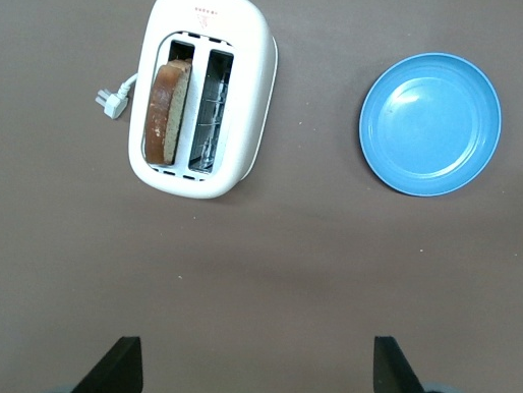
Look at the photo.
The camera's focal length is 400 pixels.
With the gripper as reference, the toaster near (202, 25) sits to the left.
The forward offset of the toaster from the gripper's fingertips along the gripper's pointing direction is 25.2 cm.
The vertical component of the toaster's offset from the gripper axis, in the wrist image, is 21.3 cm up.
